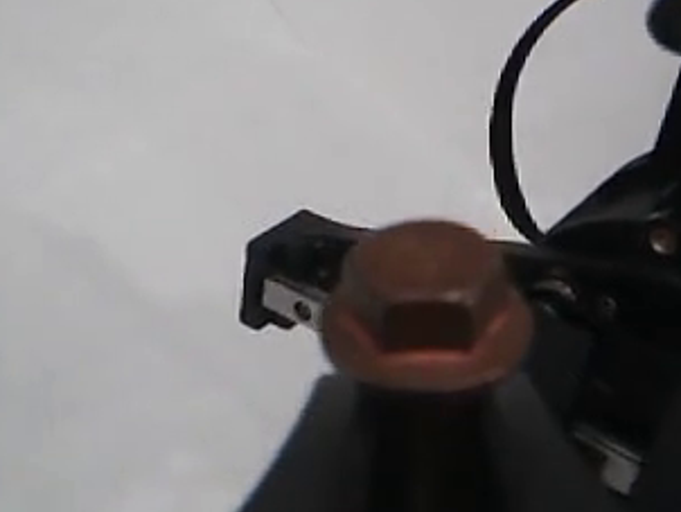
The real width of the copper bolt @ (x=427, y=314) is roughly 19 mm.
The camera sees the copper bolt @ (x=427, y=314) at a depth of 99 mm.
